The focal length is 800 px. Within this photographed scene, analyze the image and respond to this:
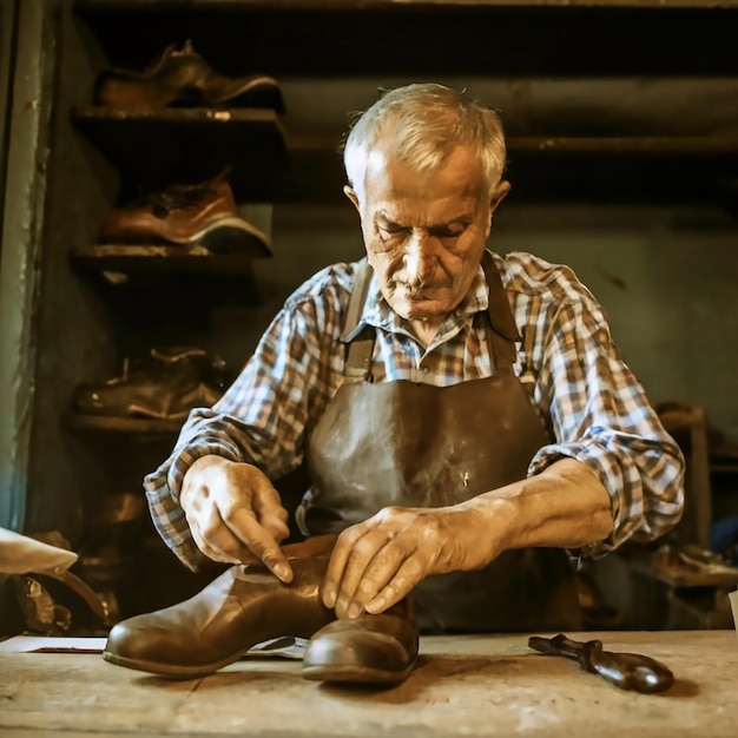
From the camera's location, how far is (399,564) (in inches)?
34.7

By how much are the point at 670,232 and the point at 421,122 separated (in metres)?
1.12

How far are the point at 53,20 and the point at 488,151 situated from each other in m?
0.96

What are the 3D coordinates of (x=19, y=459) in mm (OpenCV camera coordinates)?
(-653, 168, 1499)

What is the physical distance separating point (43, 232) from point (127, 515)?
0.62 meters

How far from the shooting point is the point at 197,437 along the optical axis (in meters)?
1.18

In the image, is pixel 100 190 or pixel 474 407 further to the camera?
pixel 100 190

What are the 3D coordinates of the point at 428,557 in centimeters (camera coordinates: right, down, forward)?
(7, 21, 88)

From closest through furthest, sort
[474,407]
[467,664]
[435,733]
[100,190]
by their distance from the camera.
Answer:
[435,733] → [467,664] → [474,407] → [100,190]

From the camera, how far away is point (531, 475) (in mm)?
1099

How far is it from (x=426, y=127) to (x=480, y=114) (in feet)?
0.40

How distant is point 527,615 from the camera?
1.28 metres

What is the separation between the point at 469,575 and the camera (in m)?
1.25

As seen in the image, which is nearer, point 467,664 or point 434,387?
point 467,664

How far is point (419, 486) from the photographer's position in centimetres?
124

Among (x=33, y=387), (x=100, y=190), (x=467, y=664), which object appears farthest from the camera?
(x=100, y=190)

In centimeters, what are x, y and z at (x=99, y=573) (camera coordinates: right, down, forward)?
(-56, 43, 168)

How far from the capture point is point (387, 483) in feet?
4.11

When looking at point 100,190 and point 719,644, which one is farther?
point 100,190

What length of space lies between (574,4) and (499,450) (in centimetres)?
98

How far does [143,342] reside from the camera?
2.00 metres

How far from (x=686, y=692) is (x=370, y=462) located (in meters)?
0.59

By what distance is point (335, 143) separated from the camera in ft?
5.71
